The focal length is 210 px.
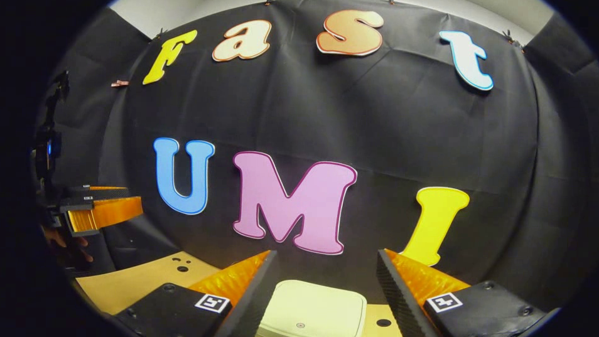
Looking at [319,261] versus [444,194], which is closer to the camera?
[444,194]

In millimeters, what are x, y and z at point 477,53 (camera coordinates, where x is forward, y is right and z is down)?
(360, 576, -454)

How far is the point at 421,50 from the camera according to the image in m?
0.42

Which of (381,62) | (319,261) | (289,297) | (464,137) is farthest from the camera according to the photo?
(319,261)

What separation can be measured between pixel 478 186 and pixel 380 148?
0.30 meters

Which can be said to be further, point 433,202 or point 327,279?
point 327,279

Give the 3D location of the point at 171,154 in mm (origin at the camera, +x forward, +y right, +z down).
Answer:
(622, -469, -55)

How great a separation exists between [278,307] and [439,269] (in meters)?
0.48

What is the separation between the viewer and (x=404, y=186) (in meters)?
0.44

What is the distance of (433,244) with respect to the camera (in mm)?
422

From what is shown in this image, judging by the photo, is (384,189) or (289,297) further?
(384,189)

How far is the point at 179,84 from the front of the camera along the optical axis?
618mm

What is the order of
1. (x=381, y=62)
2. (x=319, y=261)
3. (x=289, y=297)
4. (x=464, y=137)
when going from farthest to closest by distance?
(x=319, y=261) → (x=381, y=62) → (x=464, y=137) → (x=289, y=297)

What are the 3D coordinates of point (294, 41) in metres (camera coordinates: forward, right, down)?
(0.530, -0.035, -0.461)

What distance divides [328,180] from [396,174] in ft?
0.55

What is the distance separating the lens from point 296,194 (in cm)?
52.4

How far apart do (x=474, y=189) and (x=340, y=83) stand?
48.6 cm

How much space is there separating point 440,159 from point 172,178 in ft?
2.78

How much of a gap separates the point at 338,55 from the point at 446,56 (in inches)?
13.44

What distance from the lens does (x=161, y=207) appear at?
69.7 cm

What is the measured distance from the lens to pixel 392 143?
44.4cm

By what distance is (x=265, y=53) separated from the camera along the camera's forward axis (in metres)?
0.55

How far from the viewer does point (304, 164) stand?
51.3 centimetres
